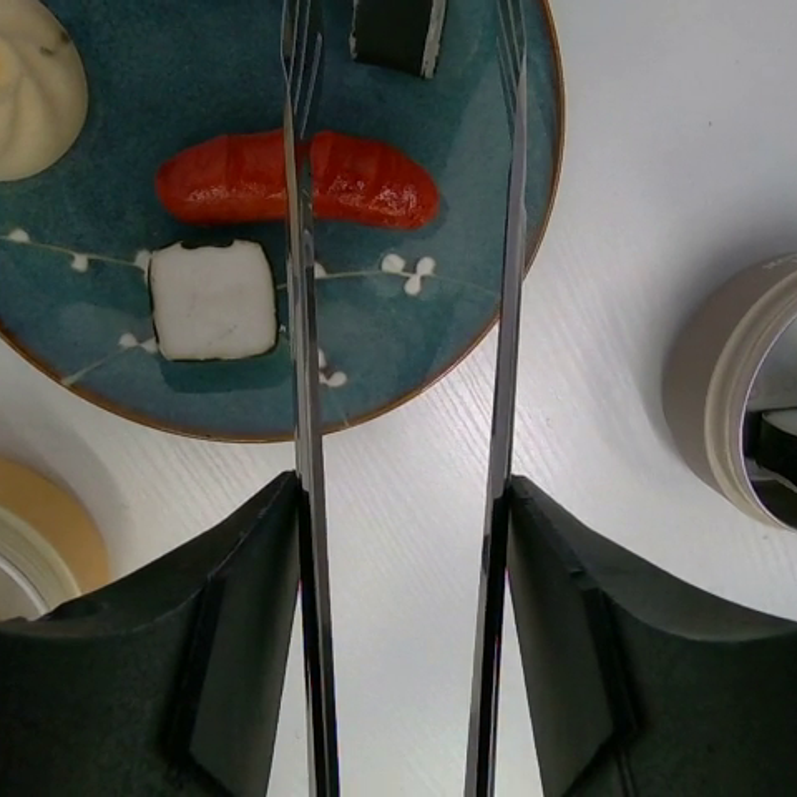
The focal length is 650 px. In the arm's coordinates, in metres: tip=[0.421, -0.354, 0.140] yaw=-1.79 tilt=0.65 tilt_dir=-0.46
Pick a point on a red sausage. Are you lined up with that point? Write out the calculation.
Red sausage: at (226, 181)
Spot straight below the gripper: (364, 394)
Offset right in the image ≈ -0.045 m
Offset up in the image ≈ 0.073 m
Image right, in the arm's axes = (cos(yaw), sin(yaw)) = (cos(-1.79), sin(-1.79)) = (-0.217, -0.976)
Image up, in the arm's axes = (-sin(yaw), cos(yaw)) = (0.976, -0.217)
Move = offset right * image right + offset up * image up = -0.045 * (-0.217, -0.976) + 0.073 * (0.976, -0.217) = (0.081, 0.028) m
Goal = tip + move = (0.421, -0.354) + (0.081, 0.028) = (0.502, -0.326) m
Distance to move = sqrt(0.081^2 + 0.028^2) = 0.086 m
Lined up (within 0.02 m)? 0.086 >= 0.02, so no
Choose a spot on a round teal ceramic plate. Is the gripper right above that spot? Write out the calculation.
Round teal ceramic plate: at (42, 249)
Spot straight below the gripper: (364, 394)
Offset right in the image ≈ -0.109 m
Offset up in the image ≈ 0.052 m
Image right, in the arm's axes = (cos(yaw), sin(yaw)) = (cos(-1.79), sin(-1.79)) = (-0.217, -0.976)
Image up, in the arm's axes = (-sin(yaw), cos(yaw)) = (0.976, -0.217)
Move = offset right * image right + offset up * image up = -0.109 * (-0.217, -0.976) + 0.052 * (0.976, -0.217) = (0.074, 0.095) m
Goal = tip + move = (0.421, -0.354) + (0.074, 0.095) = (0.495, -0.259) m
Distance to move = sqrt(0.074^2 + 0.095^2) = 0.120 m
Lined up (within 0.02 m)? 0.120 >= 0.02, so no
